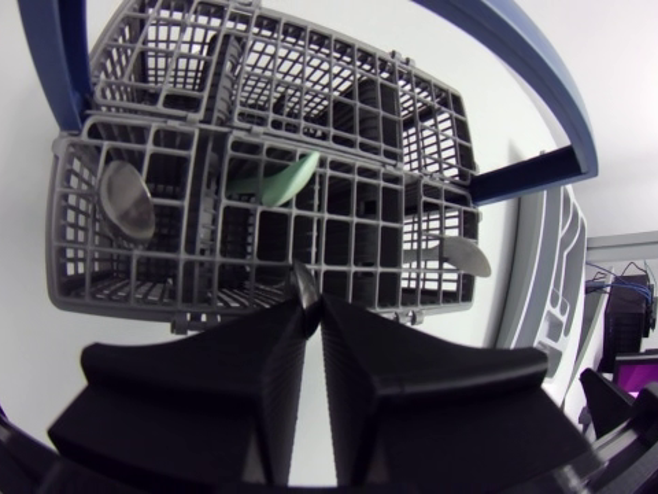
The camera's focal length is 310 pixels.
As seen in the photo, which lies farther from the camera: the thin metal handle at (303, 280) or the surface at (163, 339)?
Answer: The surface at (163, 339)
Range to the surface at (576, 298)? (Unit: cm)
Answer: Approximately 49.6 centimetres
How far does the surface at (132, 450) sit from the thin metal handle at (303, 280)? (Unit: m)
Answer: Approximately 0.083 metres
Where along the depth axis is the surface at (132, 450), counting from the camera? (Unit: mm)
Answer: Approximately 28 millimetres
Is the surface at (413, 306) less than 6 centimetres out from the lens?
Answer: No
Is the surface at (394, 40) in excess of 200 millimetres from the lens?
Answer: Yes
